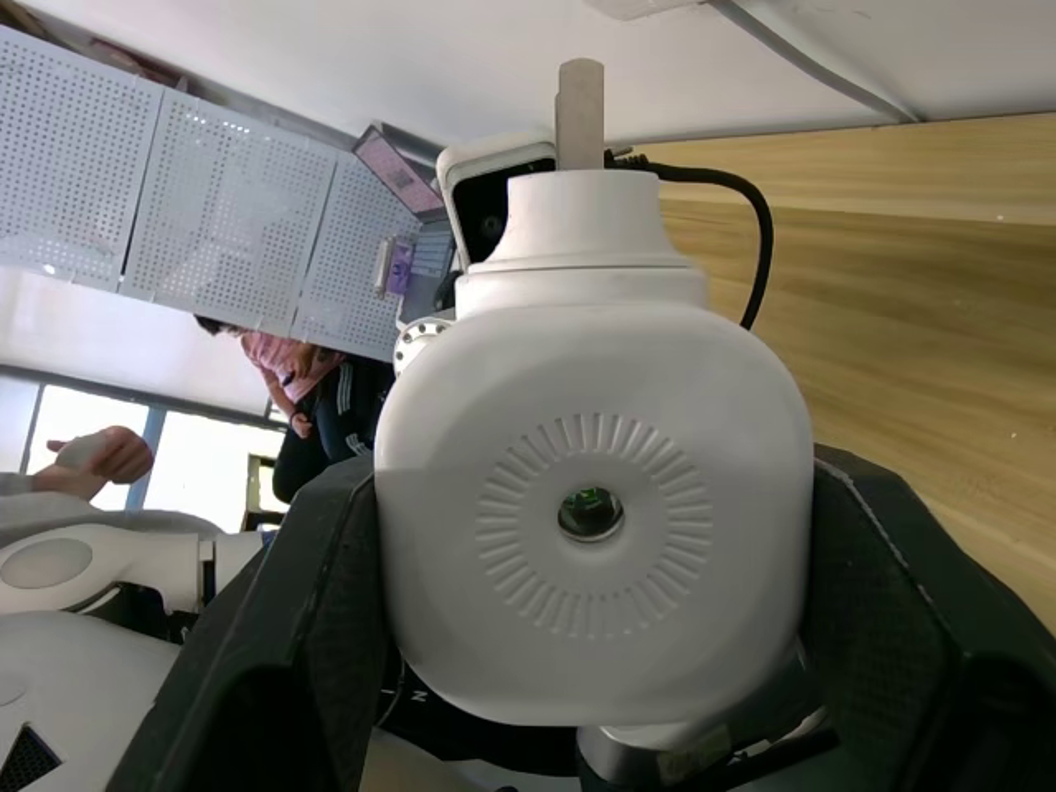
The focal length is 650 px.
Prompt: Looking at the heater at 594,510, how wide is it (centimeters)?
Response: About 5.1cm, judging by the image.

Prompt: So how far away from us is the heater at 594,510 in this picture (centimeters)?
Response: Looks like 8.4cm.

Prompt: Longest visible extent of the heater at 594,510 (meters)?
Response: 0.096m, roughly.

